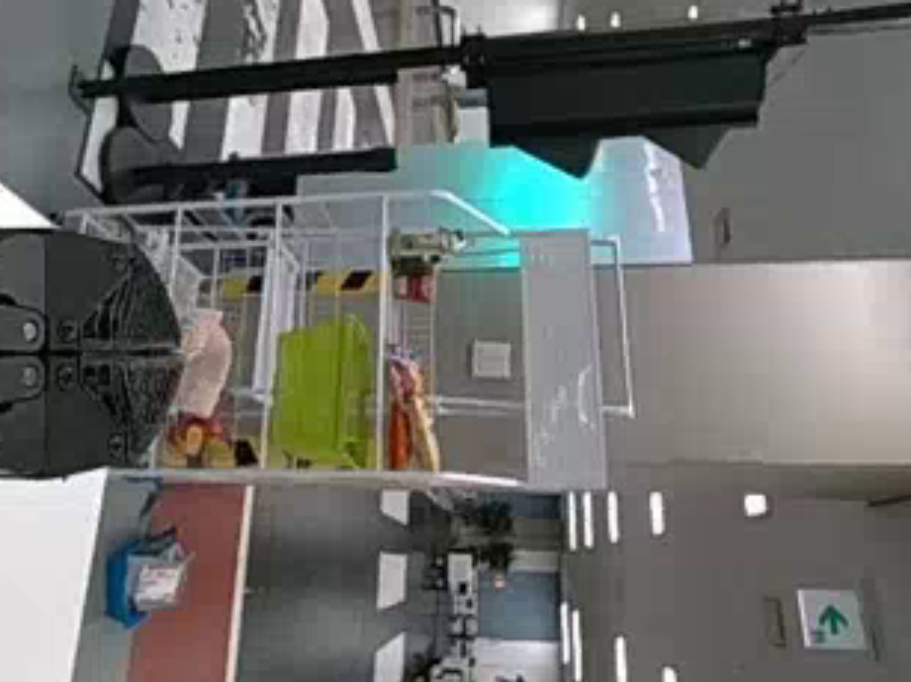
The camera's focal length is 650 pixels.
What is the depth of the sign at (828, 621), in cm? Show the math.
Real size ~ 23.2 cm
Endpoints: (802, 621), (862, 621)
Size in the image = 862 - 802 = 60 px
Distance from the camera = focal length * real size / size in the image = 650 * 23.2 / 60 = 251.3 cm
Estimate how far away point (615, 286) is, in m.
2.198
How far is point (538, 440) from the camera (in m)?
1.651
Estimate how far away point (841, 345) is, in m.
2.029
